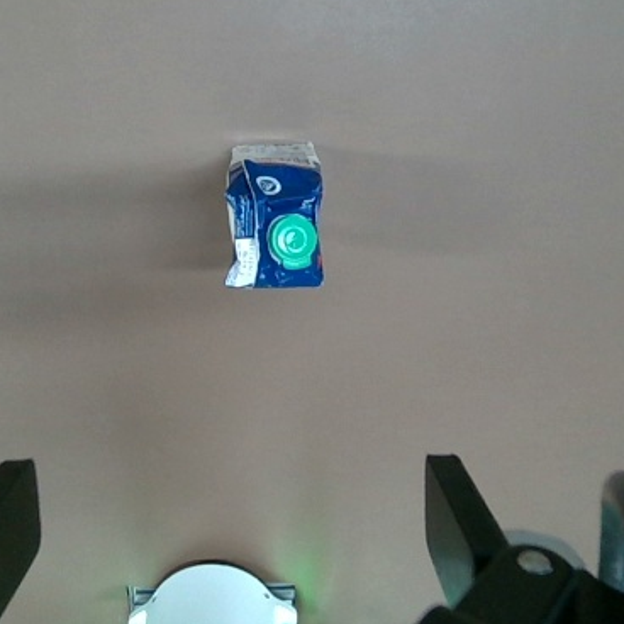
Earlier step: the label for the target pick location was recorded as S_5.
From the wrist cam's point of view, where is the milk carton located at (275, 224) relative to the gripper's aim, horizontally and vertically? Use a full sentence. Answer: Move 14 mm to the right and 31 mm up to align with the milk carton located at (275, 224).
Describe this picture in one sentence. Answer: A small blue and white carton with a green cap sits on a plain greyish-beige surface, with dark gripper parts at the lower edges of the view.
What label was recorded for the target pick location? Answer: The target pick location was labelled S_5.
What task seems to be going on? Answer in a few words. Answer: Reaching to pick up a carton
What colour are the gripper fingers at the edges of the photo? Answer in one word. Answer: Black
